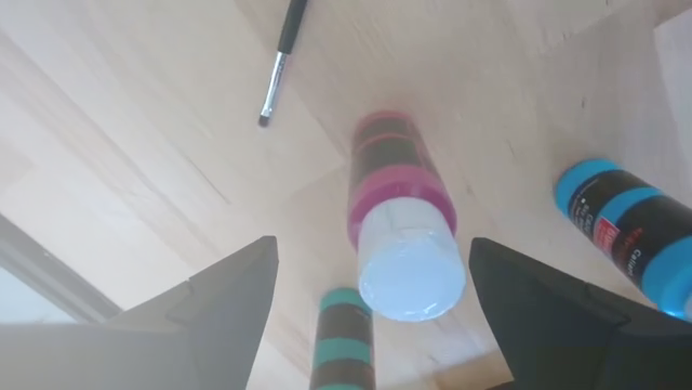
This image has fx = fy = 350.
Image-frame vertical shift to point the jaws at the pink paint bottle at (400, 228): Up
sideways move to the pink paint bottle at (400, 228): 0.3 cm right
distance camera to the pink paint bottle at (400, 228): 8.6 cm
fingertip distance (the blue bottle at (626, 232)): 10.3 cm
